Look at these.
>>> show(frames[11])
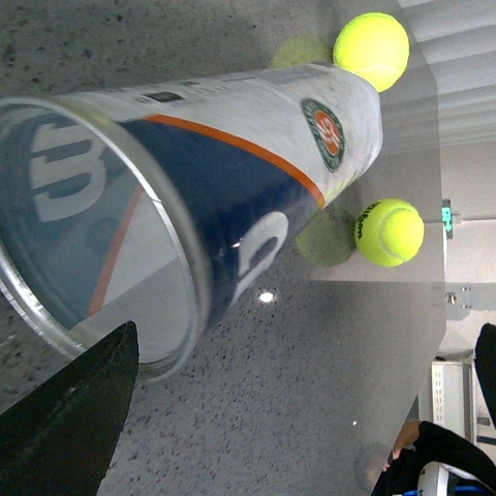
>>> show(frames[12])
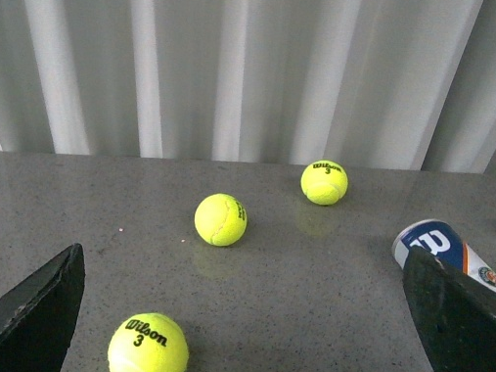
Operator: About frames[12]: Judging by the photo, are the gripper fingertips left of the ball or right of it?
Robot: right
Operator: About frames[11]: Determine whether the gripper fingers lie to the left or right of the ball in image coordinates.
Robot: left
